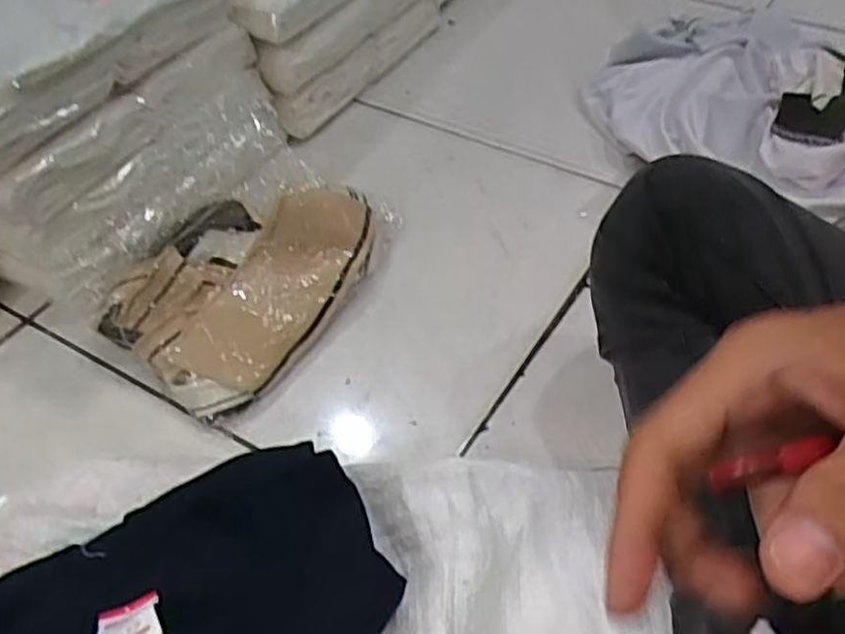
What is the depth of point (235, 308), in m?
0.56
